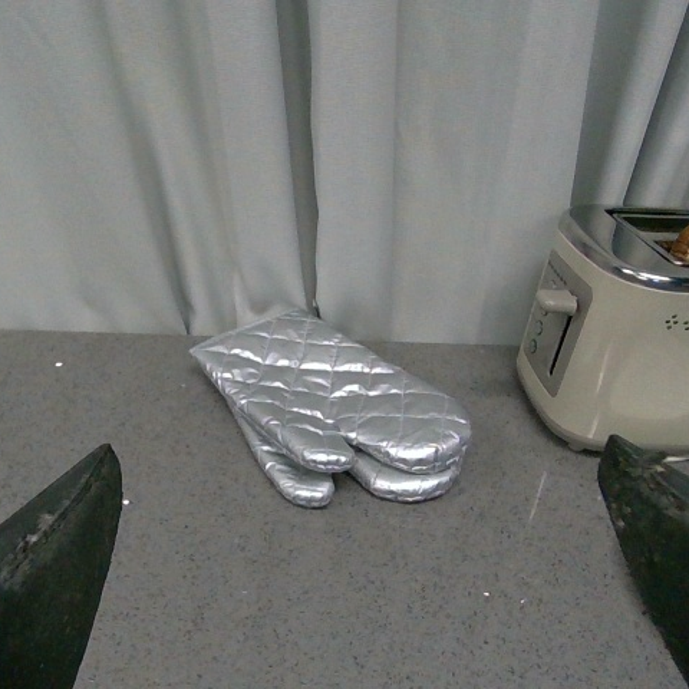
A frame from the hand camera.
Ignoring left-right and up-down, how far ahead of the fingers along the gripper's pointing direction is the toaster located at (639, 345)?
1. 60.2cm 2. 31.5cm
2
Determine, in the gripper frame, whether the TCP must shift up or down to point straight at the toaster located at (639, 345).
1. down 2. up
1
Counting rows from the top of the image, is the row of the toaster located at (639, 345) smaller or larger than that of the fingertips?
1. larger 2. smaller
2
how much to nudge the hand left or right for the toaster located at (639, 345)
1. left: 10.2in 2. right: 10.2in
2
